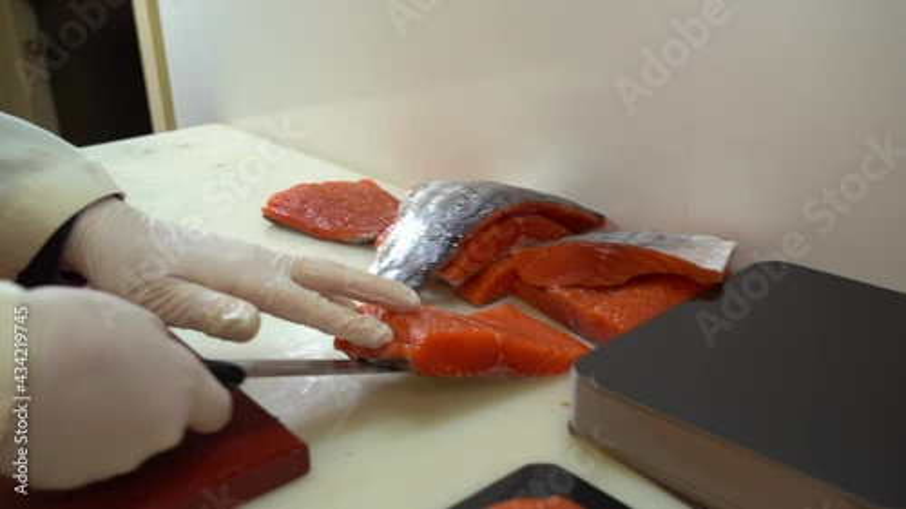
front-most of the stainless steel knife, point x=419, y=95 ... The stainless steel knife
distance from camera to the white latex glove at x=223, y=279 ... 66 cm
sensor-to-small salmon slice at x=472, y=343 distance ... 66 cm
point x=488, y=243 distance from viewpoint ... 77 cm
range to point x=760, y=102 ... 72 cm
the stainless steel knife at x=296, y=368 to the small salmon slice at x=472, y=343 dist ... 9 cm
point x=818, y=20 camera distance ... 69 cm
